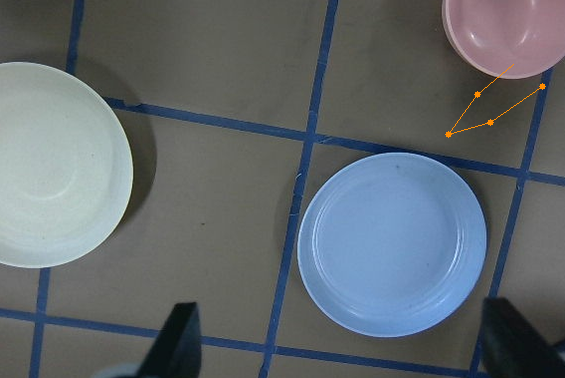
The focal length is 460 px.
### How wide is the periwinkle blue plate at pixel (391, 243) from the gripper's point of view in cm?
20

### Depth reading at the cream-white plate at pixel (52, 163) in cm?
47

